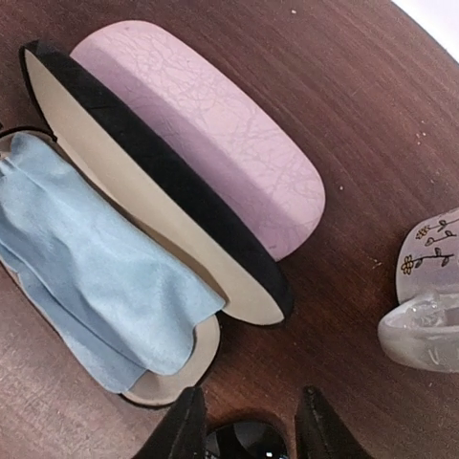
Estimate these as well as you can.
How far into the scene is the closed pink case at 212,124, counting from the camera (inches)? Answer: 6in
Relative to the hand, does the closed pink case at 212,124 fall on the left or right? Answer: Left
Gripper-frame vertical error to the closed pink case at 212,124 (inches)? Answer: Up by 3in
